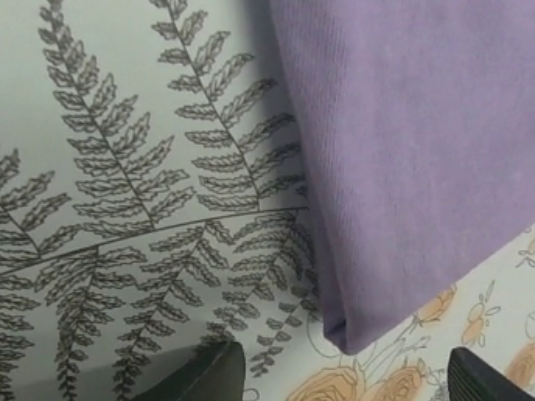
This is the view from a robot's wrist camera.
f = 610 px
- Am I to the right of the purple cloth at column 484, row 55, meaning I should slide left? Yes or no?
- no
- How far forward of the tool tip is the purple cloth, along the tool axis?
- About 53 mm along the axis.
